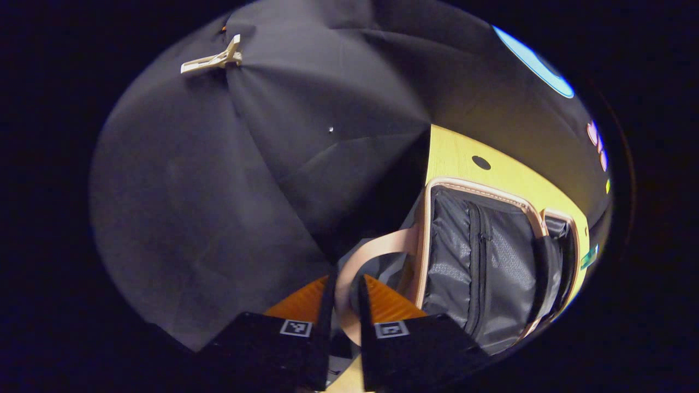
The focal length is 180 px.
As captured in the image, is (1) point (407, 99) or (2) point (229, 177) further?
(1) point (407, 99)

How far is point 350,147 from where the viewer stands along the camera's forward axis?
0.356 m

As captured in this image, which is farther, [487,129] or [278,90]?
[487,129]

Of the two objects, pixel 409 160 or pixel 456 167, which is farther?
pixel 409 160

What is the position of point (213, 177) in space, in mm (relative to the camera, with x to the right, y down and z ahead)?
(-204, -38, 197)

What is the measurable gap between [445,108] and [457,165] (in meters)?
0.178

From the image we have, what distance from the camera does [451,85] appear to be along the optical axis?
26.2cm

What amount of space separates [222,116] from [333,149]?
8.80 inches

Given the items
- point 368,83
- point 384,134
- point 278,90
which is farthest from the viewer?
point 384,134

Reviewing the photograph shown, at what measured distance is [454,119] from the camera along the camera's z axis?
0.360 meters

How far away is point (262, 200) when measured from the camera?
267mm

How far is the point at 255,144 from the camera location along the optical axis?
22.2cm

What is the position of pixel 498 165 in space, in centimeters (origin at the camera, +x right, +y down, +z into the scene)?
(37.0, -10.0, 32.5)

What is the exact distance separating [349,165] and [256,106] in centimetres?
24.6

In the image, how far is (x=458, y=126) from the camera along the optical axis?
0.376m

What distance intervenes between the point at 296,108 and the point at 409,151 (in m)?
0.329

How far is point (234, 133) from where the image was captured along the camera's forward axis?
0.191m

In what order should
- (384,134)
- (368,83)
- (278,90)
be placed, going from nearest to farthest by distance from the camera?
(278,90), (368,83), (384,134)

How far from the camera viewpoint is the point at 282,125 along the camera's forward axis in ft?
0.765

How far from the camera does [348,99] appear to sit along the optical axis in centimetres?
26.2

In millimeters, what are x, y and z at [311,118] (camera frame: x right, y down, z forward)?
(-70, -153, 258)

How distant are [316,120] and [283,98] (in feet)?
0.257
